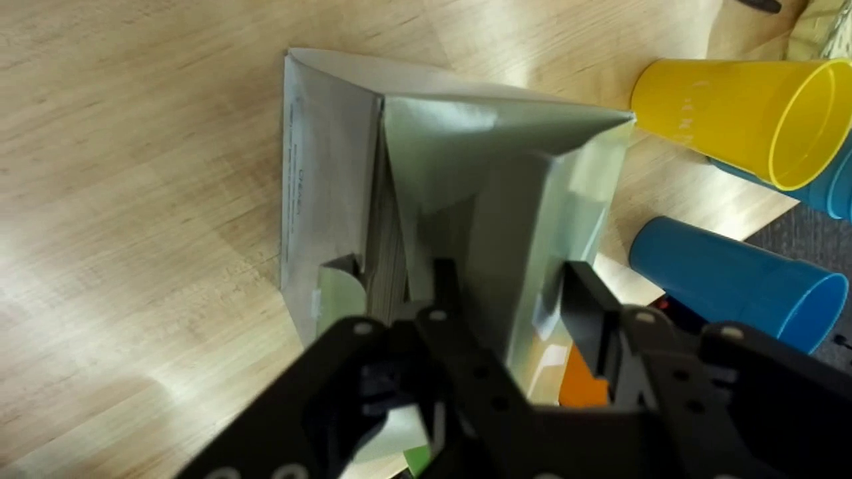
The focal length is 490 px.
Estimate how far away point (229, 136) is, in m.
0.282
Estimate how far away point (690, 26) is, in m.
0.411
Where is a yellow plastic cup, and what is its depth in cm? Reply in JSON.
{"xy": [759, 114], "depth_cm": 31.0}
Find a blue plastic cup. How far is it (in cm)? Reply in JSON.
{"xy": [737, 283], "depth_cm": 39.8}
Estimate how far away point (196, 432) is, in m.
0.352
